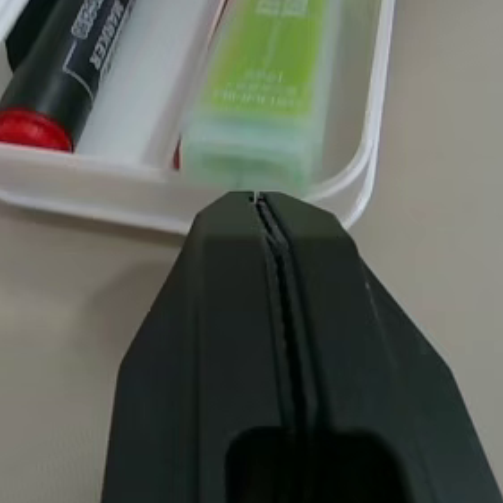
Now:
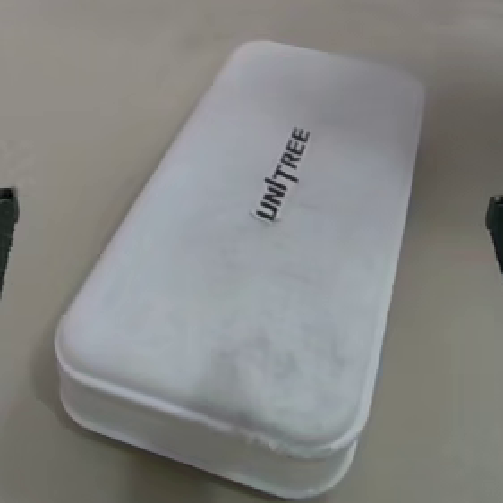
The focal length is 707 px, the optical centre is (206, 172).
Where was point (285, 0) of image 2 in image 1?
out of view
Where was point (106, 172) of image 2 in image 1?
out of view
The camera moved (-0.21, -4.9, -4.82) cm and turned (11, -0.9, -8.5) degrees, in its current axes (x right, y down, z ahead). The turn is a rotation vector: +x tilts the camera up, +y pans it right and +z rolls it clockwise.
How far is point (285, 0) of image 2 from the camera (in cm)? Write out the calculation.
Same point in image 1: out of view, so can't triangulate
Depth by eye ≈ 40.0 cm
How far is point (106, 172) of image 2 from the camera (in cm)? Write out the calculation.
Same point in image 1: out of view, so can't triangulate
Depth by eye ≈ 28.4 cm
